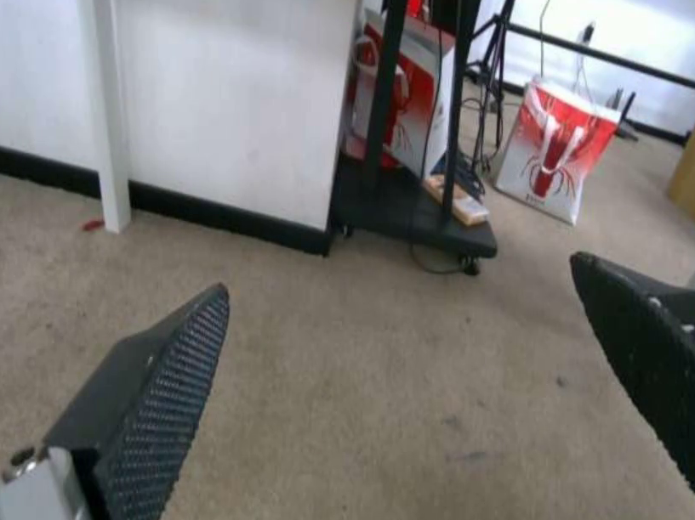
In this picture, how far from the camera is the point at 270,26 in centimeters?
The point at 270,26 appears at a camera distance of 75.6 centimetres.
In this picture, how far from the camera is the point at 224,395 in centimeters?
The point at 224,395 appears at a camera distance of 63.7 centimetres.
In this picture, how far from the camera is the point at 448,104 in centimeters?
The point at 448,104 appears at a camera distance of 93.5 centimetres.
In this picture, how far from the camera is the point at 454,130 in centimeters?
The point at 454,130 appears at a camera distance of 93.7 centimetres.
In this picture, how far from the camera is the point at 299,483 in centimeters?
The point at 299,483 appears at a camera distance of 56.3 centimetres.
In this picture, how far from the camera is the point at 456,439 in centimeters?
The point at 456,439 appears at a camera distance of 66.3 centimetres.
